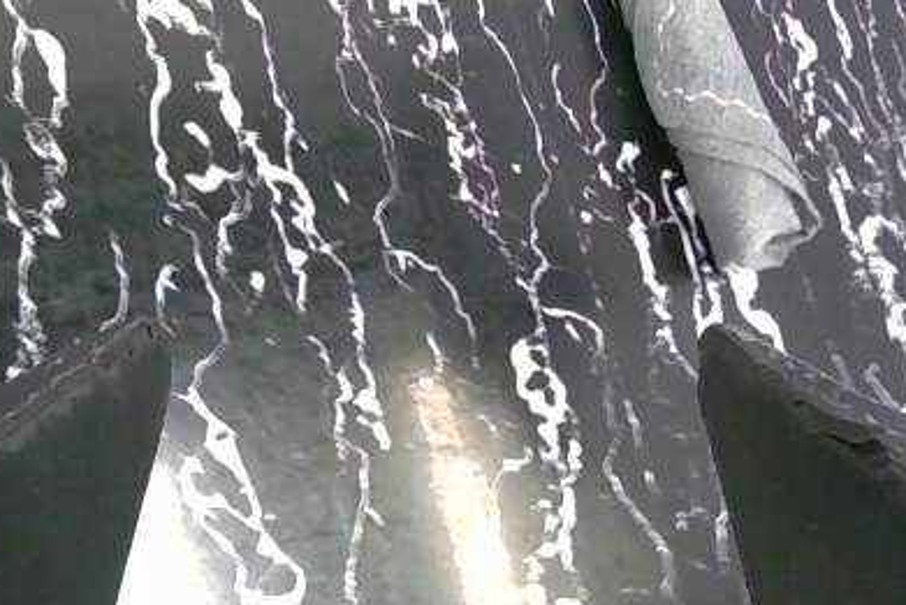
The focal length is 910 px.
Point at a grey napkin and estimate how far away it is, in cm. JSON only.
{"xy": [754, 205], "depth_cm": 49.1}
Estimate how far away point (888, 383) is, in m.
0.586
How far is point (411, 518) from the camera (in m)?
0.392
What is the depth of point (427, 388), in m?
0.412
